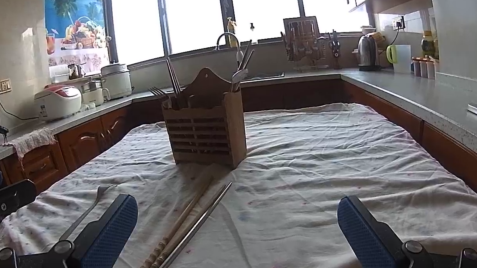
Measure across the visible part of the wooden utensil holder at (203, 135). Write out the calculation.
True span ≈ 15.9 cm
Opposite edges: (170, 145), (244, 126)
Span in pixels = √((244 - 170)² + (145 - 126)²) = 76 px
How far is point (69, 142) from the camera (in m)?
1.06
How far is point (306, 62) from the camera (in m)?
1.74
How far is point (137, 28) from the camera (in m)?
2.27
